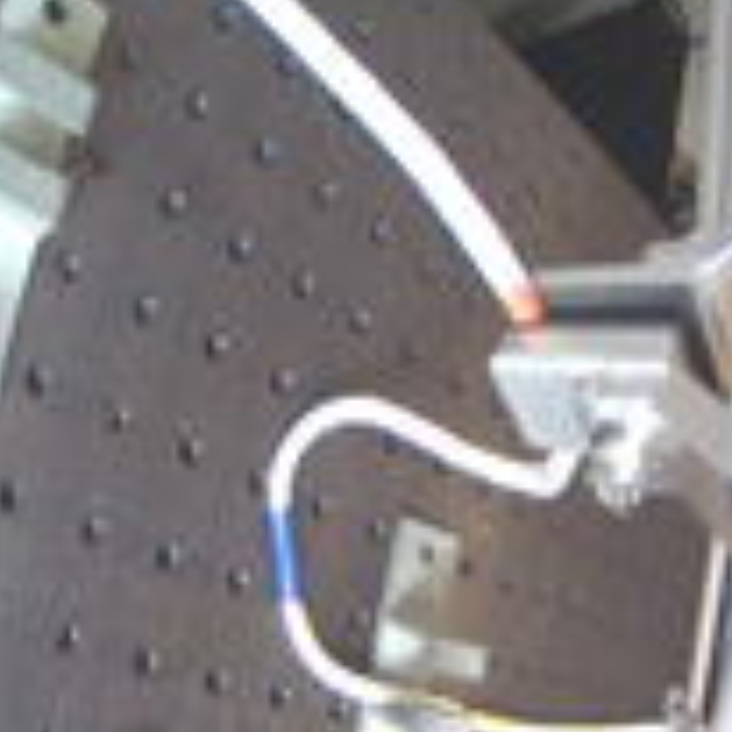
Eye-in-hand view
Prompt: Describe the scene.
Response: A dark board with a grid of holes fills most of the view, with pale metal brackets on it. A thick white cable or tube with a red tip comes down from the top toward a silver metal part on the right. Below it, a thinner white cable with a blue section curves around.

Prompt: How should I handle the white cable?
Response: Gently, without kinking or yanking it.

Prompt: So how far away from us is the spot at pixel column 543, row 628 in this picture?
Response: 0.33 meters.

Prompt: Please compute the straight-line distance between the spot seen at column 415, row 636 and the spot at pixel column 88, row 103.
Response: 0.18 meters.

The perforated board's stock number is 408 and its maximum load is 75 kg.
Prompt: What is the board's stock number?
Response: The board's stock number is 408.

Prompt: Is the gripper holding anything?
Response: The red tip of a thick white cable or tube is at the metal jaw-like part on the right, but it isn't clear whether it is gripped.

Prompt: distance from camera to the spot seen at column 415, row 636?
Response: 0.27 meters.

